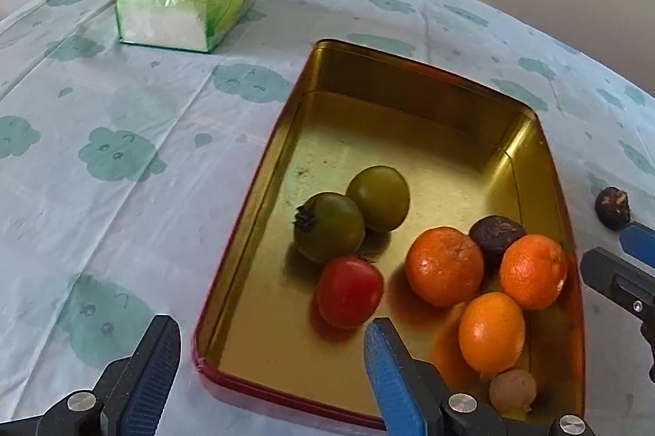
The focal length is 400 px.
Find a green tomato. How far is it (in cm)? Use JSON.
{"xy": [327, 224], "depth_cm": 19.2}
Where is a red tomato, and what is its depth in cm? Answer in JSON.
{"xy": [349, 294], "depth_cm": 17.8}
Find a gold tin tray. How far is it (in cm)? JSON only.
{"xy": [471, 152], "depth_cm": 27.7}
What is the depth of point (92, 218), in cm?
21.9
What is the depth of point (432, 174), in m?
0.258
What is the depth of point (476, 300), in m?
0.178
